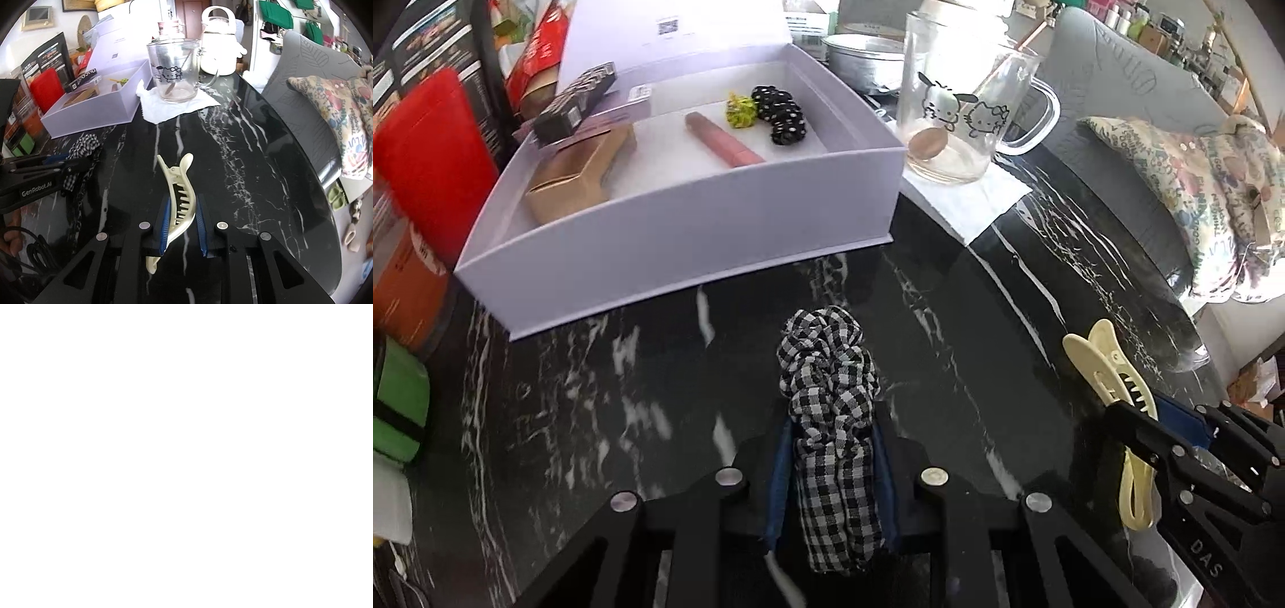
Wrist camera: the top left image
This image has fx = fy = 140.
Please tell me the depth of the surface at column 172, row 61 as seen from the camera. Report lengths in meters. roughly 0.169 metres
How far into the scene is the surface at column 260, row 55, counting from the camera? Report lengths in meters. roughly 1.319 metres
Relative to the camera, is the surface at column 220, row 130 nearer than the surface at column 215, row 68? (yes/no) yes
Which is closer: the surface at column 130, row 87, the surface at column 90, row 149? the surface at column 90, row 149
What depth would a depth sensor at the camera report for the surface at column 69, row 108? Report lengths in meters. roughly 0.179 metres
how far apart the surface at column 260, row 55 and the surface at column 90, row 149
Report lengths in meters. roughly 2.113 metres
